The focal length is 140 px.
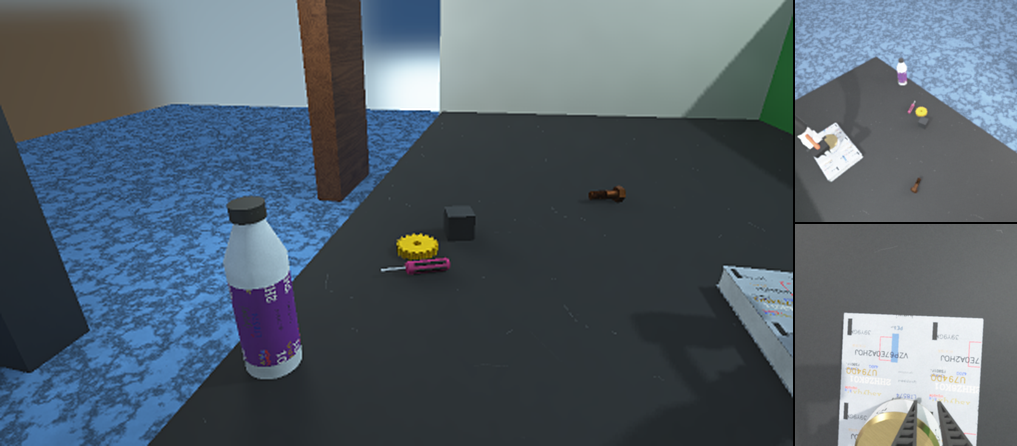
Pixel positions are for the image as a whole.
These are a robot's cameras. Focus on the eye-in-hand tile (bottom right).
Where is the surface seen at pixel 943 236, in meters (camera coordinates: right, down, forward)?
(0.050, -0.128, 0.181)

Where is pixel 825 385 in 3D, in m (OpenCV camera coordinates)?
(-0.113, 0.072, 0.216)

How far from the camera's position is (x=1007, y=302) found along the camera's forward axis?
0.165 metres

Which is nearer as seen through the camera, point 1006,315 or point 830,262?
point 1006,315

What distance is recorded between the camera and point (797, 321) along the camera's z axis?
0.224 metres

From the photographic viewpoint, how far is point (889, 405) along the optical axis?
149 millimetres

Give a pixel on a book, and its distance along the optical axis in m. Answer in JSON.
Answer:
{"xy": [909, 367], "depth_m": 0.163}

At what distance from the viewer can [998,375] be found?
16.8 centimetres

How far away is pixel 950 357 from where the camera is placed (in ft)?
0.505

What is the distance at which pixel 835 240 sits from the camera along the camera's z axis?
8.31 inches

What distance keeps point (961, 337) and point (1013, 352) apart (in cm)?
7.7

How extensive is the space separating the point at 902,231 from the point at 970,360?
18.8 centimetres

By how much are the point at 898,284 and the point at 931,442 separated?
17.9 centimetres

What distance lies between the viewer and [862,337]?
17.5cm

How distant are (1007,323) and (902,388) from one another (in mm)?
151

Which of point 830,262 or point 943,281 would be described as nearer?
point 943,281

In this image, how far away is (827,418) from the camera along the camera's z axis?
0.706 ft
